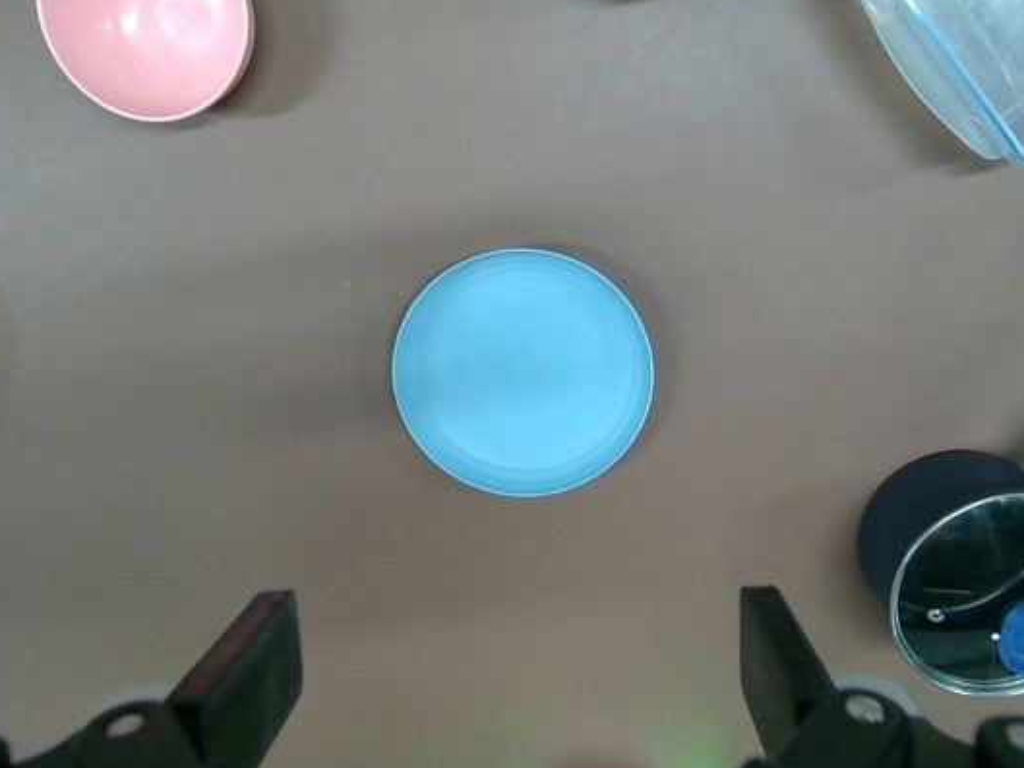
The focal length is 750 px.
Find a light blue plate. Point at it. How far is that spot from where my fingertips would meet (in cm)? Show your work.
Where the fingertips would meet: at (522, 598), depth ≈ 16.4 cm
Light blue plate: at (523, 370), depth ≈ 59.2 cm
Forward = object depth − fingertip depth = 59.2 − 16.4 = 42.8 cm
Right of the fingertips ≈ -2.7 cm
Down from the fingertips ≈ -2.5 cm
Distance = √(forward² + right² + down²) = √(42.8² + (-2.7)² + (-2.5)²) = 43.0 cm
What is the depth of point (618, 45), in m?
0.533
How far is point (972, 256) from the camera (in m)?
0.566
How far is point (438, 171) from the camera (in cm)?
55.7
